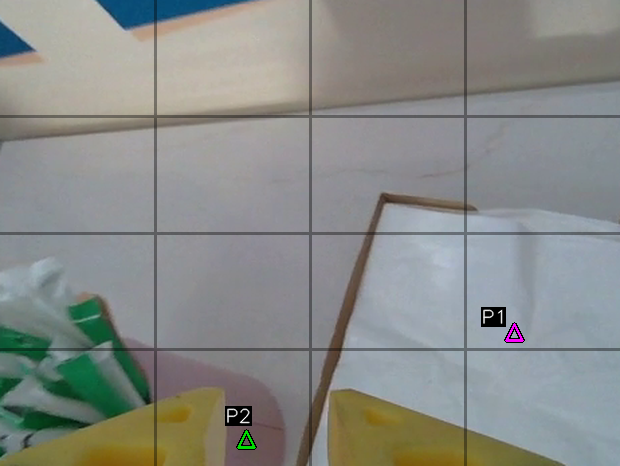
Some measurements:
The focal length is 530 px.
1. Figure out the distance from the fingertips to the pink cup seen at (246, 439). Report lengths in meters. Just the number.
0.266
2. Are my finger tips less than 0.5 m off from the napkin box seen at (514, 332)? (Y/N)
Y
